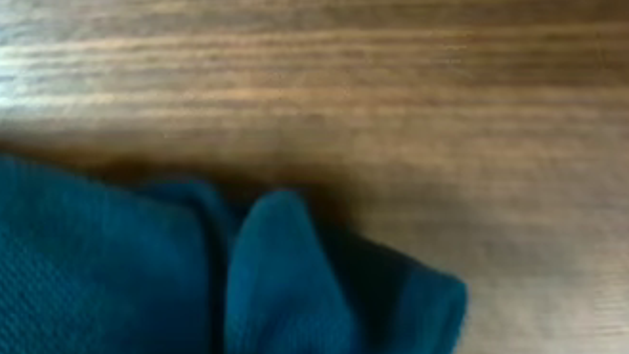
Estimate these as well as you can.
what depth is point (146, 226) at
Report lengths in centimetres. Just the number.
12.6

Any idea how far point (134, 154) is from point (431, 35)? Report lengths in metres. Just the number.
0.072

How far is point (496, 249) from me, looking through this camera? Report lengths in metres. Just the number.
0.144

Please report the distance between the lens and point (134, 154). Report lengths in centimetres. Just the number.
14.3

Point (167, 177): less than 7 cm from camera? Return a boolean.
false

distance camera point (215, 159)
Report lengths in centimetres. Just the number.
14.3

